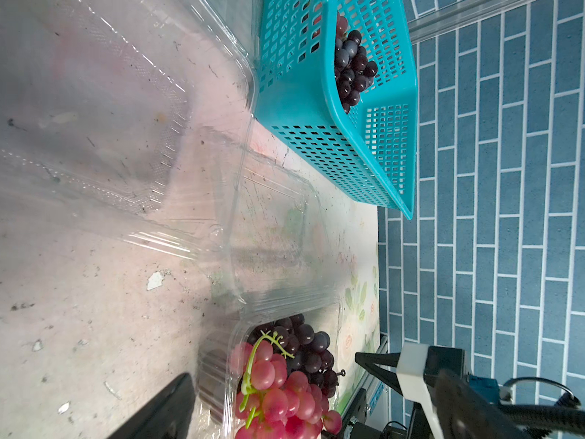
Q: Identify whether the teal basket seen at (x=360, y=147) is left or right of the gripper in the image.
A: right
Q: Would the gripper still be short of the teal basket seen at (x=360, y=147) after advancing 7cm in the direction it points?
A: yep
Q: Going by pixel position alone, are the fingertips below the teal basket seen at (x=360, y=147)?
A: yep
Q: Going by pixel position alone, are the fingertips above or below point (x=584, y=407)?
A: above
